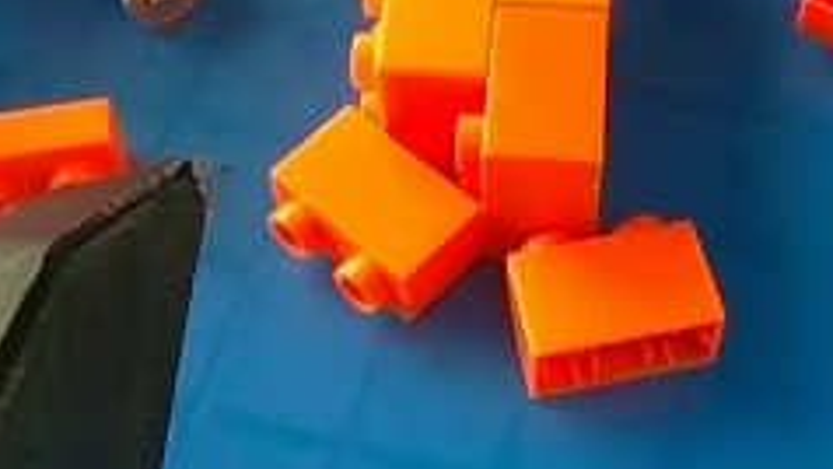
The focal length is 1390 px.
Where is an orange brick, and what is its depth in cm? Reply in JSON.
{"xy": [365, 204], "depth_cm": 21.4}
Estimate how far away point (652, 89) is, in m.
0.246
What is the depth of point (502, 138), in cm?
20.4
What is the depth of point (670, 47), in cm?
25.2
